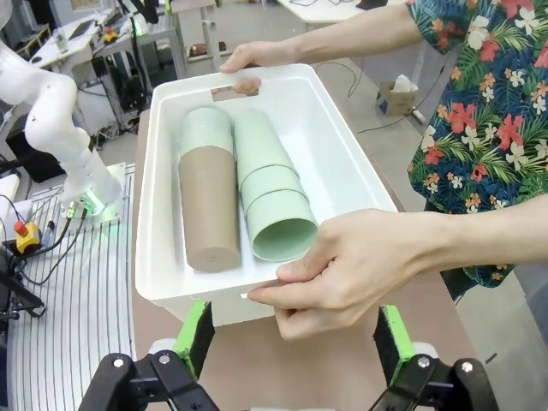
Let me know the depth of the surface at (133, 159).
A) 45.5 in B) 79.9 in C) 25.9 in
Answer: B
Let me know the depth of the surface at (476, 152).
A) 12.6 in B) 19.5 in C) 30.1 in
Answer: B
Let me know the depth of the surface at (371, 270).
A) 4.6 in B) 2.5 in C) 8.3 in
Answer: C
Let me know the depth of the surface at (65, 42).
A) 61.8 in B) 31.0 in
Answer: A
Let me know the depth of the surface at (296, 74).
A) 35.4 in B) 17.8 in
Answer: B
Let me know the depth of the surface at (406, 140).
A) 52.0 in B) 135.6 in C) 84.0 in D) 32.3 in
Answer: C
